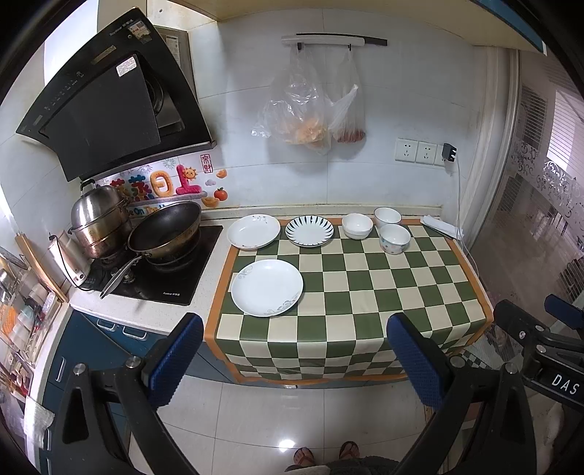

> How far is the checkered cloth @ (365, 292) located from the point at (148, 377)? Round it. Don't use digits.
sixty-five centimetres
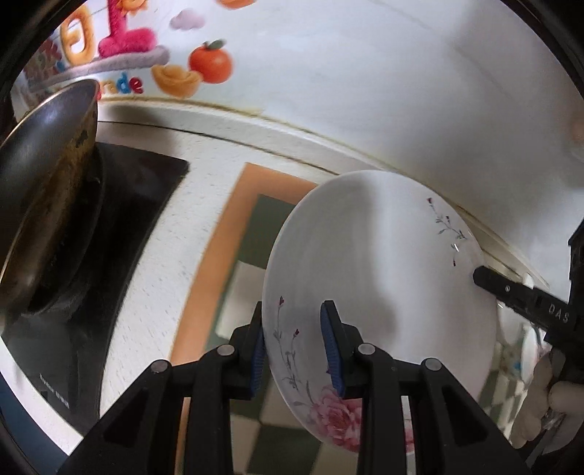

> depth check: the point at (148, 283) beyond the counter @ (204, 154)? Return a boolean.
false
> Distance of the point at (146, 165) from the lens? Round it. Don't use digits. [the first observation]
eighty-three centimetres
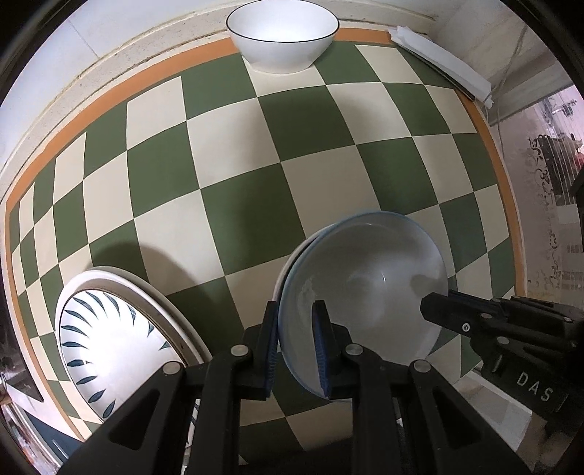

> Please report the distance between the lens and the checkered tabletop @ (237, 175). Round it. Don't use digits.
eighteen centimetres
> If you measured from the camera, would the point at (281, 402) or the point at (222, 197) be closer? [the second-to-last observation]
the point at (281, 402)
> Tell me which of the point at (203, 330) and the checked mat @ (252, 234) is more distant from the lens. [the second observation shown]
the checked mat @ (252, 234)
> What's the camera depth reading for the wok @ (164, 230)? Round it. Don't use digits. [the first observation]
eighty-two centimetres
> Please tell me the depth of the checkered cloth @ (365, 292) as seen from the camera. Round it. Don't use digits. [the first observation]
sixty-five centimetres
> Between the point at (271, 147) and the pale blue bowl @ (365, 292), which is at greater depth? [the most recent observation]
the point at (271, 147)
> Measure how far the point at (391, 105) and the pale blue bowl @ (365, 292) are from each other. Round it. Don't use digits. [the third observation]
twenty centimetres
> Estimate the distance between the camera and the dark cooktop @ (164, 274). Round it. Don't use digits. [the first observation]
seventy-five centimetres
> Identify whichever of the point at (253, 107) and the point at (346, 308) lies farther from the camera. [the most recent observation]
the point at (253, 107)
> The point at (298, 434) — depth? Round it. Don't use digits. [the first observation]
ninety-one centimetres
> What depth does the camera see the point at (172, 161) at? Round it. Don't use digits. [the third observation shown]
seventeen centimetres
